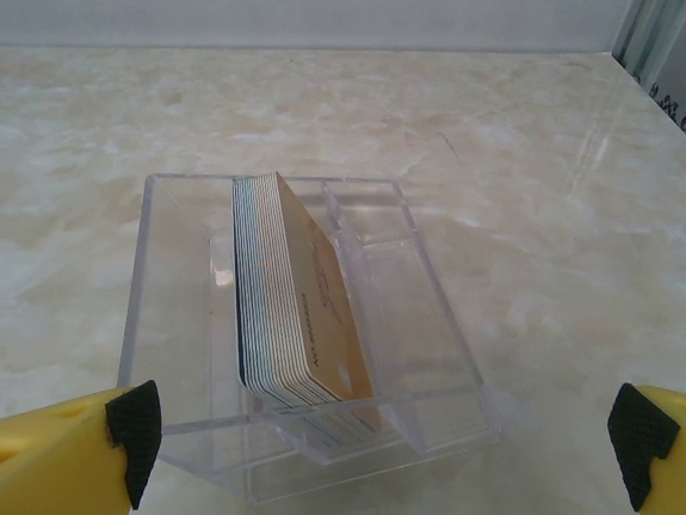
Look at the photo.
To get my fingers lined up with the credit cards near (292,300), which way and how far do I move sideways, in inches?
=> Left 1.0 in.
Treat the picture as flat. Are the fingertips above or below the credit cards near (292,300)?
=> Below.
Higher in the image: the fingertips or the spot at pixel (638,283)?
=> The spot at pixel (638,283).
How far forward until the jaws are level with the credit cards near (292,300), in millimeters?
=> 42 mm.
